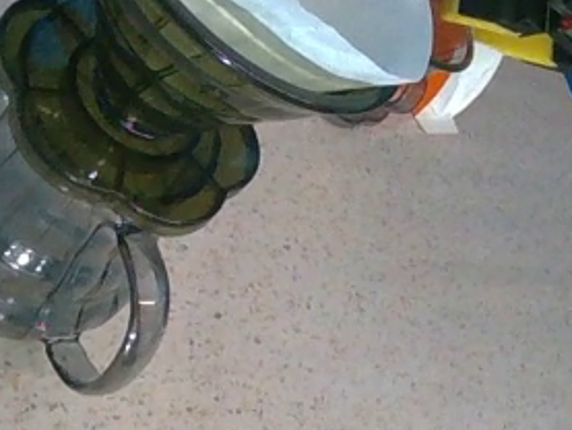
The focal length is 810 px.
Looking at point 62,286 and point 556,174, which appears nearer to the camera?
point 62,286

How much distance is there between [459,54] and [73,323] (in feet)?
1.019

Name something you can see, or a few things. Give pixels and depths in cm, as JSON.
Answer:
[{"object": "smoky carafe", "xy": [27, 240], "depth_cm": 26.8}]

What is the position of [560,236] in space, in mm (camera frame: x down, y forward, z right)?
(18, 669, 229)

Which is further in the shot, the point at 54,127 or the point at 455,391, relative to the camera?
the point at 455,391

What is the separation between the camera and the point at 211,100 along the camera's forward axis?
216 millimetres

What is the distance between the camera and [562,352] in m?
0.583

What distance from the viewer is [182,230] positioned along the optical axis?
0.841 feet

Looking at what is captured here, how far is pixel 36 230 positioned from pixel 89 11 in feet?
0.250

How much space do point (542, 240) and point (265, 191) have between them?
0.295m

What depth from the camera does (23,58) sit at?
249mm

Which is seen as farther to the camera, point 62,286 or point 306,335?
point 306,335

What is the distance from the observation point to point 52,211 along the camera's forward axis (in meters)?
0.258

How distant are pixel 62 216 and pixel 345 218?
252 mm

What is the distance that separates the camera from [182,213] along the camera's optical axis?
10.13 inches

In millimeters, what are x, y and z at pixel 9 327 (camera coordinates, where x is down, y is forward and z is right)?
(41, 290, -100)

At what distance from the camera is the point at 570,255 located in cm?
66.8

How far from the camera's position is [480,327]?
20.75 inches
